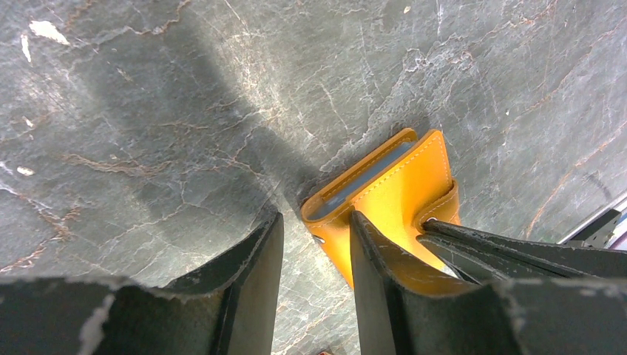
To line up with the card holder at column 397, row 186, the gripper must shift right.
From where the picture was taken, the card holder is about 6 inches away.
